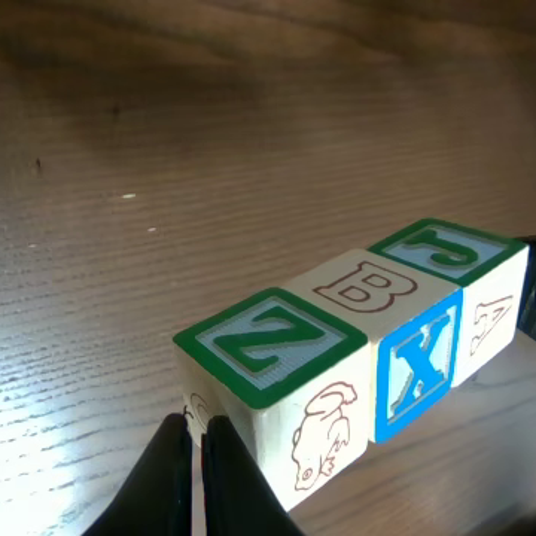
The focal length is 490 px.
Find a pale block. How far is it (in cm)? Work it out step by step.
Position in the image: (389, 298)
Edges: (351, 252), (436, 401)
Size in the image = √((436 - 351)² + (401 - 252)²) = 172 px
True size ≈ 3.9 cm
Distance = focal length × true size / size in the image = 490 × 3.9 / 172 = 11.1 cm
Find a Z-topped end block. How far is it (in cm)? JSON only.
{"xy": [322, 362], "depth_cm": 8.8}
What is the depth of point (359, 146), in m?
0.254
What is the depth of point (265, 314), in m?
0.103
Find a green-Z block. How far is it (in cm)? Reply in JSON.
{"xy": [273, 341], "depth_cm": 9.5}
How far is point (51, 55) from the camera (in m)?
0.181
